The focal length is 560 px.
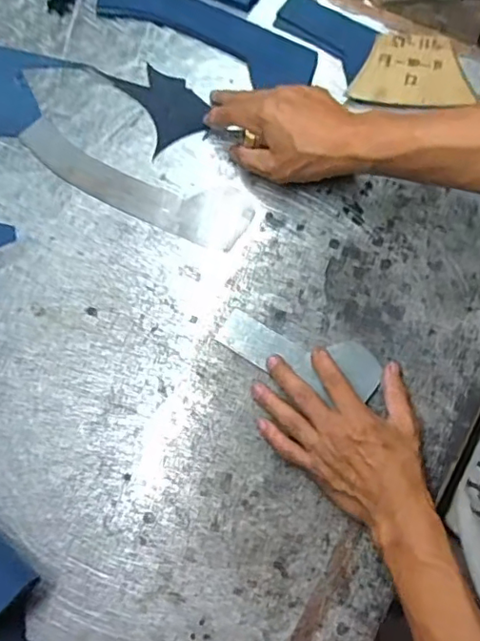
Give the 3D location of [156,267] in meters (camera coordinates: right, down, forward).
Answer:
(-0.076, -0.046, 0.529)

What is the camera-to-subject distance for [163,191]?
0.55 m

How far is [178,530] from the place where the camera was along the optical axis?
1.522 feet

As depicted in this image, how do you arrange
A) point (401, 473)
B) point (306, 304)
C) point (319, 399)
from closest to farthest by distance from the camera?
point (401, 473)
point (319, 399)
point (306, 304)

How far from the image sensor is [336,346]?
1.639 ft

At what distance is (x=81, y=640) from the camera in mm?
441

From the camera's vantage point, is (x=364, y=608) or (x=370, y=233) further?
(x=370, y=233)

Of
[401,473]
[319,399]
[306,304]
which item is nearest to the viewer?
[401,473]

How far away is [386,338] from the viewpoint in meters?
0.50

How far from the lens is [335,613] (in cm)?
44.1

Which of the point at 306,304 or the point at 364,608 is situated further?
the point at 306,304

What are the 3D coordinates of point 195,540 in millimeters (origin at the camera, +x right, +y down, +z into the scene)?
(-38, 189, 461)

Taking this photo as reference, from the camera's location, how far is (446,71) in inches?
22.37

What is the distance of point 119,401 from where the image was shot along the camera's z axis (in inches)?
19.54

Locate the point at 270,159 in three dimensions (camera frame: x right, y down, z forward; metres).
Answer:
(0.028, -0.137, 0.505)

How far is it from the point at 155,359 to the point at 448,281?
279 mm

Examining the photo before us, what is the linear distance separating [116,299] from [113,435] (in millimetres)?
124

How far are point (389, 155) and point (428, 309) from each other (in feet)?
0.48

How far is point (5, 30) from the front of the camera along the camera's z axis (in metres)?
0.60

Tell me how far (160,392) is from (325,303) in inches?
6.72

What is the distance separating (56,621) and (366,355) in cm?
34.8

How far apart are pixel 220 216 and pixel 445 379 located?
10.10 inches

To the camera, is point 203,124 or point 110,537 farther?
point 203,124
